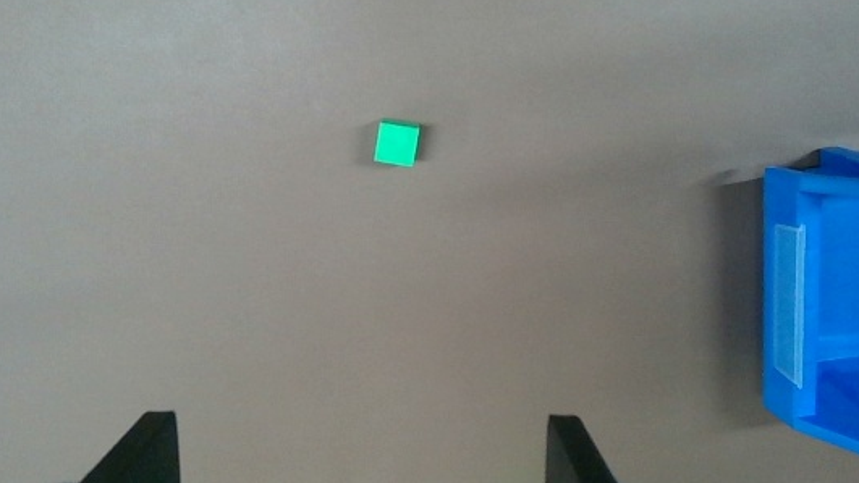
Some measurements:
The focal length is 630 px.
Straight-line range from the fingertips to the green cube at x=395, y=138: 42.7 cm.
